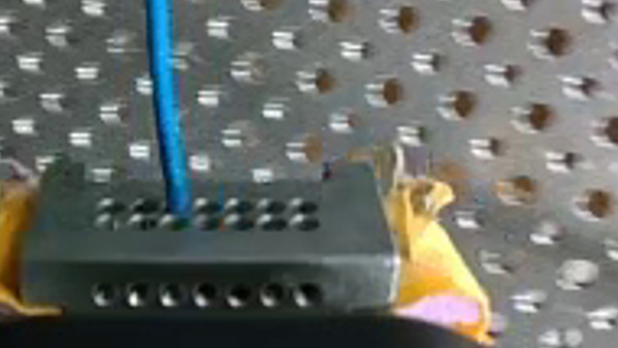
> Relative to point [219, 193], how far back does point [187, 160] sit? No need to be exact. Use a full sentence.
The extra depth of point [187, 160] over point [219, 193] is 18 cm.
> Give the depth of the dark grey rectangular connector block at pixel [206, 284] relative to the camera. No need to be exact. Use a full sentence.
In this image, the depth of the dark grey rectangular connector block at pixel [206, 284] is roughly 11 cm.
> What's the distance from my viewpoint to point [14, 50]? No need to be exact. Use a full sentence.
The estimated depth of point [14, 50] from the camera is 30 cm.
> Tell me how far into the scene point [239, 92] sits, measured from the camera. No need to be exact. Use a full sentence.
The estimated depth of point [239, 92] from the camera is 29 cm.
> What is the depth value of point [193, 242]? No need to be exact. Use a full sentence.
Point [193, 242] lies at roughly 11 cm from the camera.
